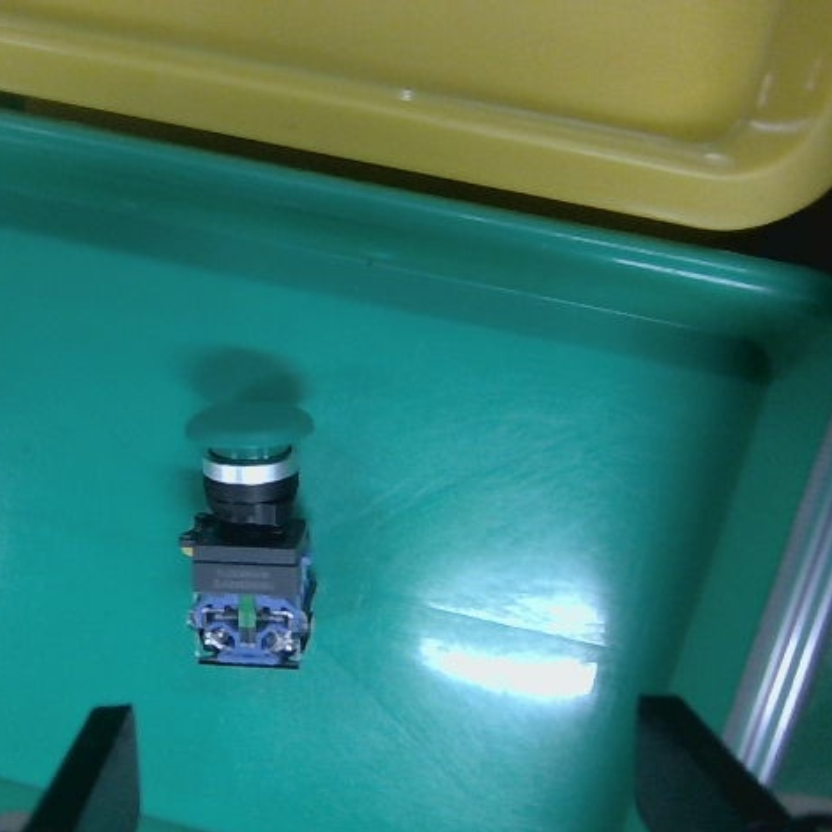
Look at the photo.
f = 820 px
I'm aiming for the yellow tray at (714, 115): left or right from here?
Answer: right
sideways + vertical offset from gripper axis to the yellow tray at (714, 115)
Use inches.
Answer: right by 4.0in / up by 5.4in
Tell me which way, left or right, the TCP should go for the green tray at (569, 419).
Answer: right
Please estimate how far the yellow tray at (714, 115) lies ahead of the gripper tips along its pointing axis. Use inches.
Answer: 3.5in
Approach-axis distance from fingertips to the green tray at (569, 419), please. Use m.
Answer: 0.100m
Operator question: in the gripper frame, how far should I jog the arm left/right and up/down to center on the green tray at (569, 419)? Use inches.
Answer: right by 2.6in / up by 1.9in
